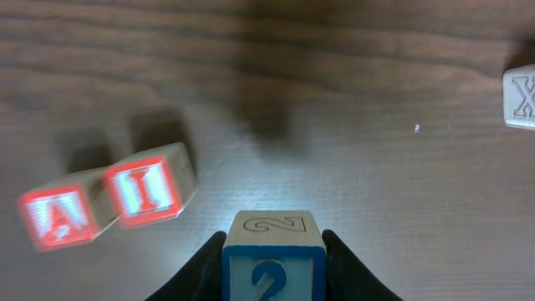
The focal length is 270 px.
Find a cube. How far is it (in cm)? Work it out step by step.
Pixel: (273, 255)
Edge pixels: (221, 255), (325, 255)
Span in pixels = 325 − 221 = 104 px
Real span ≈ 2.9 cm
Distance from the camera = focal length × real span / span in pixels = 270 × 2.9 / 104 = 7.5 cm
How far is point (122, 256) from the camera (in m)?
0.17
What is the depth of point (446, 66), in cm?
14.6
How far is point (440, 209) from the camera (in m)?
0.17
